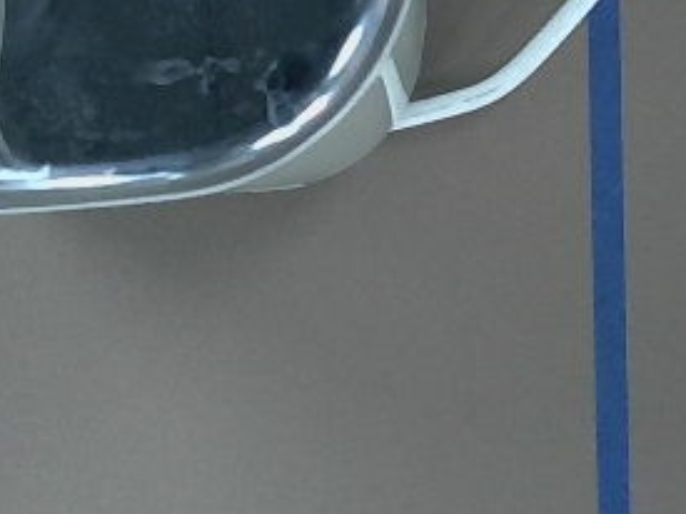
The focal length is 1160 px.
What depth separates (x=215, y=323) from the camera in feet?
1.210

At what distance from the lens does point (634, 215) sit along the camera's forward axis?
354mm

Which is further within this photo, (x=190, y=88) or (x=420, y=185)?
(x=420, y=185)

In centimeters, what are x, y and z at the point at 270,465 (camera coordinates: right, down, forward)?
(-2.3, 6.5, 37.1)

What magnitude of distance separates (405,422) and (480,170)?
0.082 m

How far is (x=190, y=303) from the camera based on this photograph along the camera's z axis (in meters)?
0.369

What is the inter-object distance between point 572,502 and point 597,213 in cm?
9.1

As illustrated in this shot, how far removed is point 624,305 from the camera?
0.357 metres

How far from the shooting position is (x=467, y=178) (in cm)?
35.8

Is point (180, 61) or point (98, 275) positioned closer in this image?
point (180, 61)

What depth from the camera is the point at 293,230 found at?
0.364 m

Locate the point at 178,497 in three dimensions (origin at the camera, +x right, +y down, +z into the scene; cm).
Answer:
(-5.2, 7.6, 37.4)

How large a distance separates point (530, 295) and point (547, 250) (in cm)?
1.5

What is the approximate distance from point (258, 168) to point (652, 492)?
226mm

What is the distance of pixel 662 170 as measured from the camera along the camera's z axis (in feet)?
1.157

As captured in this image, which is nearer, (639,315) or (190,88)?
(190,88)

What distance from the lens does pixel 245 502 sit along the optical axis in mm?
373

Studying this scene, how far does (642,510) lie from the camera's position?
36.2 centimetres

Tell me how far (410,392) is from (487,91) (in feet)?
0.319

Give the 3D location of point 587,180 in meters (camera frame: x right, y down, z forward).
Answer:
(0.076, -0.024, 0.355)

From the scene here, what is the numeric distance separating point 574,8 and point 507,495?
152mm
